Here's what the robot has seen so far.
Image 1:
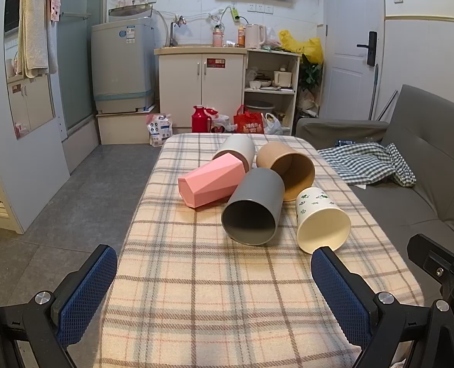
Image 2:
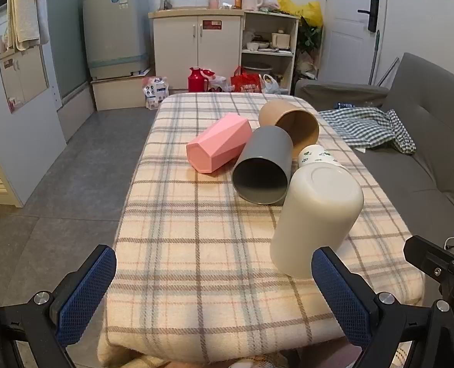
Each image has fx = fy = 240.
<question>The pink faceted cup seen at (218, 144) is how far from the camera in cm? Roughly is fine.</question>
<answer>32</answer>
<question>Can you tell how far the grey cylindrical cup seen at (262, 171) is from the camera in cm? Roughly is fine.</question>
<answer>34</answer>
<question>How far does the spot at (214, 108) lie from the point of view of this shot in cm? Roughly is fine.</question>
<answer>54</answer>
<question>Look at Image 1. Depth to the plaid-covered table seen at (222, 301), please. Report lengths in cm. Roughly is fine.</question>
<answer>23</answer>
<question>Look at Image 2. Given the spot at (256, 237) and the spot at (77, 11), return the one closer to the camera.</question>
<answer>spot at (256, 237)</answer>
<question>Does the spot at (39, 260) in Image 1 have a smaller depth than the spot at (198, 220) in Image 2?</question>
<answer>no</answer>
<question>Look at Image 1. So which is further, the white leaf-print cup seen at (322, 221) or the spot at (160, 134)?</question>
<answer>spot at (160, 134)</answer>
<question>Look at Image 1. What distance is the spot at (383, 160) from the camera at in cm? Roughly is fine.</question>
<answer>93</answer>
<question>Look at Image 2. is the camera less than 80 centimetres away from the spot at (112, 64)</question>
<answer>no</answer>
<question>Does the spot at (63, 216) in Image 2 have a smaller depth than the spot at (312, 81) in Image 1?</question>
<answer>yes</answer>
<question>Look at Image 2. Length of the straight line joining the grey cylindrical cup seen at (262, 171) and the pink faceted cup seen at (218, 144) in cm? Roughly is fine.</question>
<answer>7</answer>
